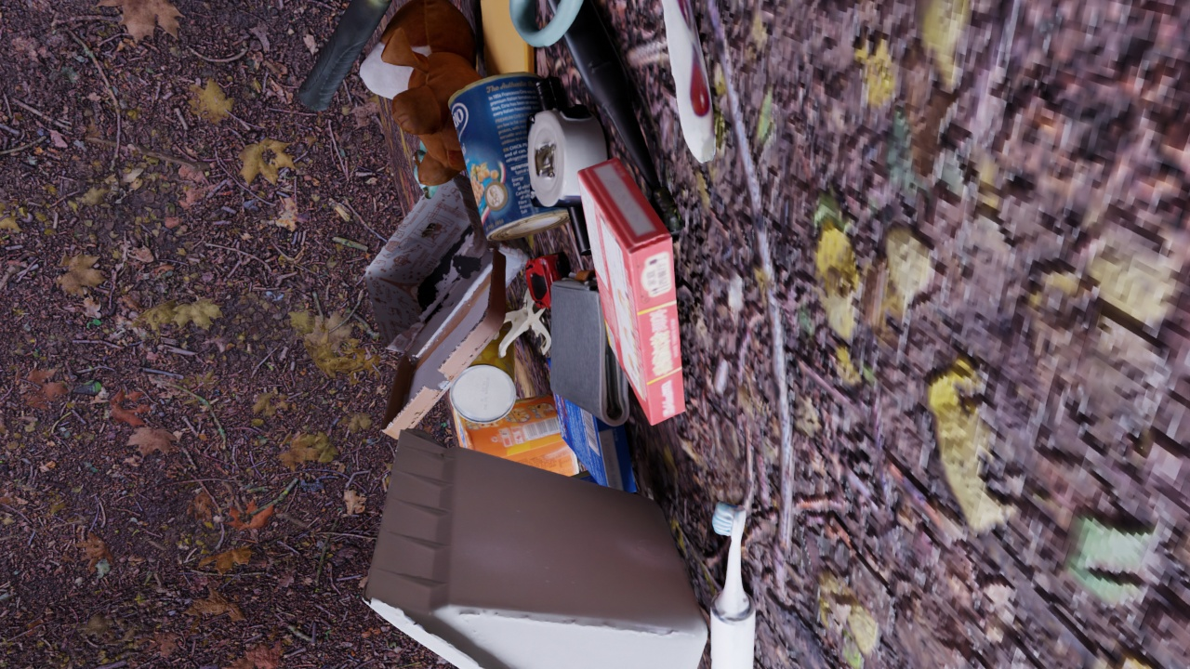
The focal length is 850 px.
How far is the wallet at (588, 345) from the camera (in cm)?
64.2
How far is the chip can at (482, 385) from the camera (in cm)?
97.6
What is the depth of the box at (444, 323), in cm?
87.6
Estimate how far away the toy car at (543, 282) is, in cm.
77.8
